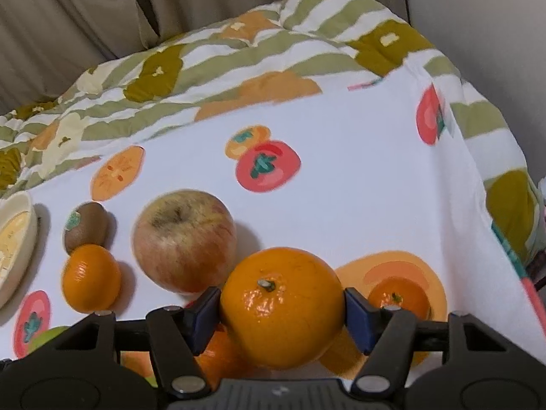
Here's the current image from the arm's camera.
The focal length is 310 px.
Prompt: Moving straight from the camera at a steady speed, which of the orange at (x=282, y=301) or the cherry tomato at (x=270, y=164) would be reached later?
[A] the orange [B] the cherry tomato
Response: [B] the cherry tomato

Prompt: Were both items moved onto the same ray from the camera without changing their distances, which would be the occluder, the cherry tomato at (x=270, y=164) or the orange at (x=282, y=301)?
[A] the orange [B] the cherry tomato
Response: [A] the orange

